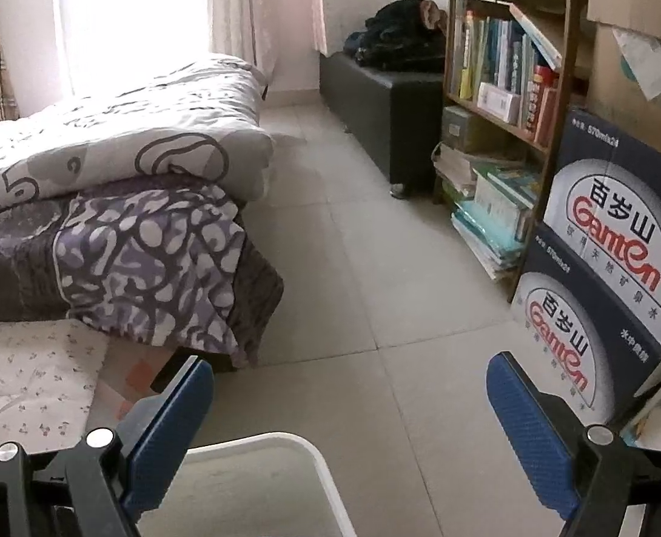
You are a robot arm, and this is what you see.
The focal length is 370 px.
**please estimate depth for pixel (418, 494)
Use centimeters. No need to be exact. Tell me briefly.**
Pixel (418, 494) has a depth from the camera of 48 centimeters.

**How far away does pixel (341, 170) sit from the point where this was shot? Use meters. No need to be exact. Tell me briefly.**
Pixel (341, 170) appears at a camera distance of 1.39 meters.

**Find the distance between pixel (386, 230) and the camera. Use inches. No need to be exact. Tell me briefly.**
Pixel (386, 230) sits 42 inches from the camera.

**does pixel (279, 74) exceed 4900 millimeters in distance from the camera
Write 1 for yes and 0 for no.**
0

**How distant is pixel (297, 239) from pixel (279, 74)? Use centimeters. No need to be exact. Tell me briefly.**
The segment joining pixel (279, 74) and pixel (297, 239) has a length of 161 centimeters.

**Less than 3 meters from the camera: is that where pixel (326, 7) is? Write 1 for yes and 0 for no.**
1

